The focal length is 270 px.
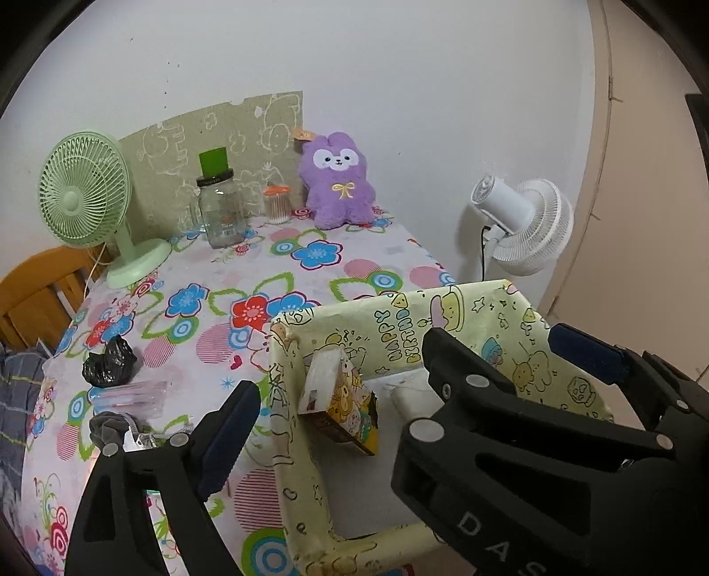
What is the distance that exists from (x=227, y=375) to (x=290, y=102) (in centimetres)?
54.3

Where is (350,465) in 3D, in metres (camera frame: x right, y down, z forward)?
(-0.006, 0.117, 0.183)

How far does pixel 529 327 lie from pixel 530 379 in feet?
0.137

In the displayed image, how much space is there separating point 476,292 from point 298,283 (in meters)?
0.248

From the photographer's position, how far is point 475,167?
657mm

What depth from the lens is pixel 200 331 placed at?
1.000 ft

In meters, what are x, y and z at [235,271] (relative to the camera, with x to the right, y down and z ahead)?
(-0.196, -0.061, 0.404)

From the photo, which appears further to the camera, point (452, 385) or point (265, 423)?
point (265, 423)

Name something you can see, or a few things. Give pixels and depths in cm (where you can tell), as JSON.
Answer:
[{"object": "purple plush toy", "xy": [338, 182], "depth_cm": 47.5}, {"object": "small cartoon-print tissue pack", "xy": [341, 403], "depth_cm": 15.5}, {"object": "wooden chair", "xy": [36, 288]}, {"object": "green desk fan", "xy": [89, 195]}, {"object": "black crumpled bag", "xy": [109, 366]}, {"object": "grey scrunchie", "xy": [107, 428]}]

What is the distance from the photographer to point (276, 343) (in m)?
0.159

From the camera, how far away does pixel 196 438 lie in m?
0.070

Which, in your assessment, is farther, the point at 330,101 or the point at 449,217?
the point at 449,217

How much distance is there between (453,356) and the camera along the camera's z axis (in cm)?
9.2

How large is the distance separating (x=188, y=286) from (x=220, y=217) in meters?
0.141

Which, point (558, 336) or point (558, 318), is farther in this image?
point (558, 318)

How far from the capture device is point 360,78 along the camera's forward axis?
0.441 m

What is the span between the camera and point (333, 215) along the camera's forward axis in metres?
0.487

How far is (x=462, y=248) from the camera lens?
84.1cm
